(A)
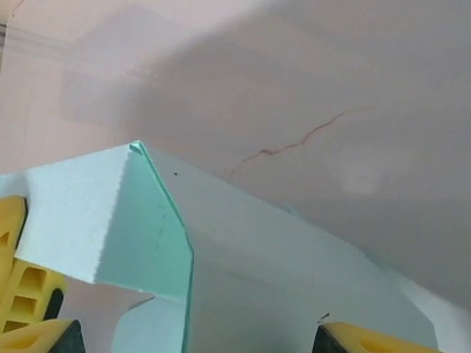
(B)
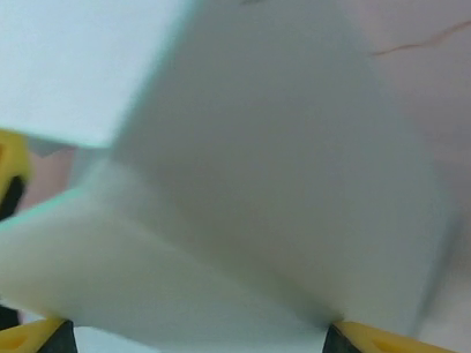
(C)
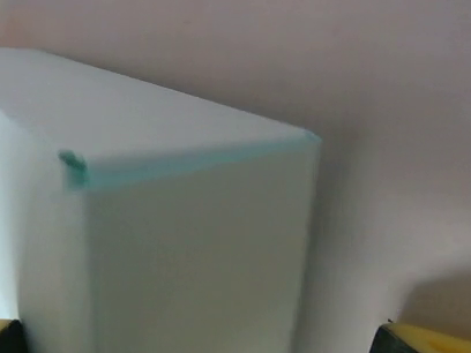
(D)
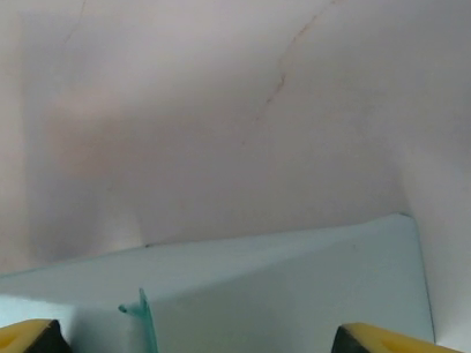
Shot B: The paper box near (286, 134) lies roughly two inches from the fingertips.
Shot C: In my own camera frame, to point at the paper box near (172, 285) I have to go up.
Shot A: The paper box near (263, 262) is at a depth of four inches.
